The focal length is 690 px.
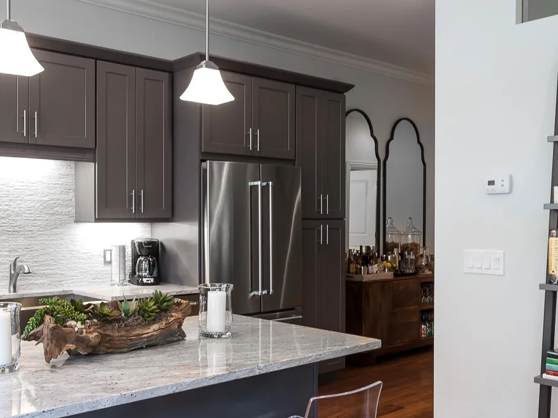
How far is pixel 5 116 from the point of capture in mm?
3875

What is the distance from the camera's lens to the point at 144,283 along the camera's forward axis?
4576mm

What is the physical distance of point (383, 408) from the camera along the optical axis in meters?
4.73

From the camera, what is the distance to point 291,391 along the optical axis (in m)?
2.54

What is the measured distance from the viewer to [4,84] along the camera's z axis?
386 cm

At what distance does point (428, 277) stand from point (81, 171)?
379 cm

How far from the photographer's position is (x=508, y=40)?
3378 mm

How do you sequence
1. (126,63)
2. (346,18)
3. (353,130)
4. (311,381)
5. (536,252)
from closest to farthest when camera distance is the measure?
(311,381)
(536,252)
(126,63)
(346,18)
(353,130)

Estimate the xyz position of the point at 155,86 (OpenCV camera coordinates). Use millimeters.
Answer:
(-831, -809, 4643)

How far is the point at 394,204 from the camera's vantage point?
7283 mm

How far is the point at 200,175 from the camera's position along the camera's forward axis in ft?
15.0

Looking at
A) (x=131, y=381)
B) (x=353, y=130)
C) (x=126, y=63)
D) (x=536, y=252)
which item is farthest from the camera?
(x=353, y=130)

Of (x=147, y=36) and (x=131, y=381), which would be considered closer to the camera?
(x=131, y=381)

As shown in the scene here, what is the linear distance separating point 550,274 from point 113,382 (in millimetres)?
1925

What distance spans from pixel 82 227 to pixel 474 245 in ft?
8.32

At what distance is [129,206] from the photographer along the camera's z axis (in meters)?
4.46

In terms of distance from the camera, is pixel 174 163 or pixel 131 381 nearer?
pixel 131 381

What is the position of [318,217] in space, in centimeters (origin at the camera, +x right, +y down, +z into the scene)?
(29, 8, 540)

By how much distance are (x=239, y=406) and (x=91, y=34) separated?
3146mm

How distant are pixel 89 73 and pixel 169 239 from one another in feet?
4.04

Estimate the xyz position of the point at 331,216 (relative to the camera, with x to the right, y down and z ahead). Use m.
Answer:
(0.41, 0.07, 5.54)

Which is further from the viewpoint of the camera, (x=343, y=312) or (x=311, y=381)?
(x=343, y=312)

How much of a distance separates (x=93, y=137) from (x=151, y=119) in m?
0.48
